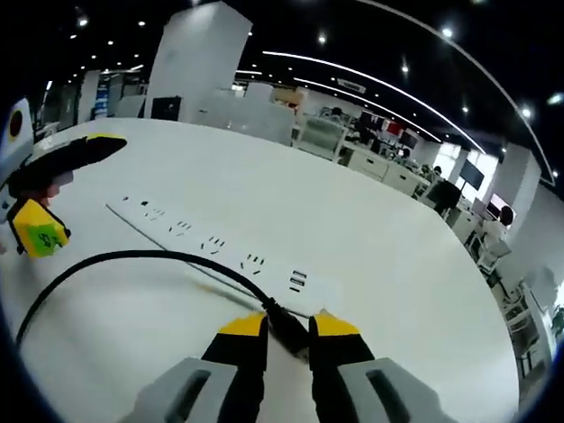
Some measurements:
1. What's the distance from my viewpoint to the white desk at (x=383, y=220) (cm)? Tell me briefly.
Around 36.3 cm.
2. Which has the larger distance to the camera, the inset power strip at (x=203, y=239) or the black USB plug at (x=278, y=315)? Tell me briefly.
Probably the inset power strip.
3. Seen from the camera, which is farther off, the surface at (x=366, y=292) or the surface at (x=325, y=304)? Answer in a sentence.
The surface at (x=366, y=292) is more distant.
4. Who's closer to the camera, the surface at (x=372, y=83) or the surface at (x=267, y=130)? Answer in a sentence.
The closer one is the surface at (x=267, y=130).
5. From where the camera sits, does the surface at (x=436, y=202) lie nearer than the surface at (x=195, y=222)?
Nope
